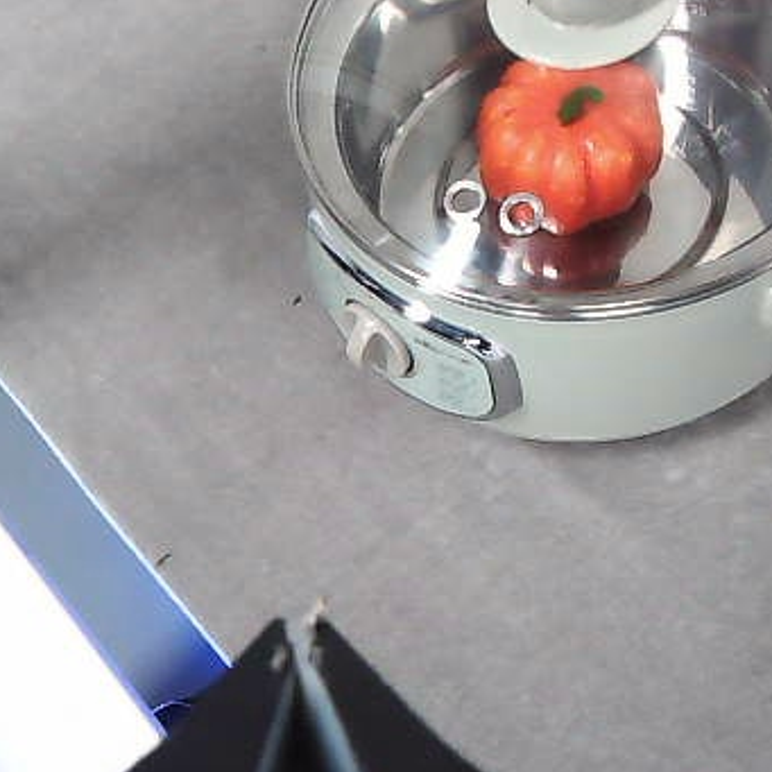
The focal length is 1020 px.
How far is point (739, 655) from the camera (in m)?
0.44
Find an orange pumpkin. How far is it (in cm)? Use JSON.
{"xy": [569, 139], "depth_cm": 43.7}
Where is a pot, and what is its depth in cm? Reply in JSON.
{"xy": [625, 327], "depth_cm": 37.1}
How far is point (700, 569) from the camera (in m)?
0.46
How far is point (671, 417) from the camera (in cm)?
44.2
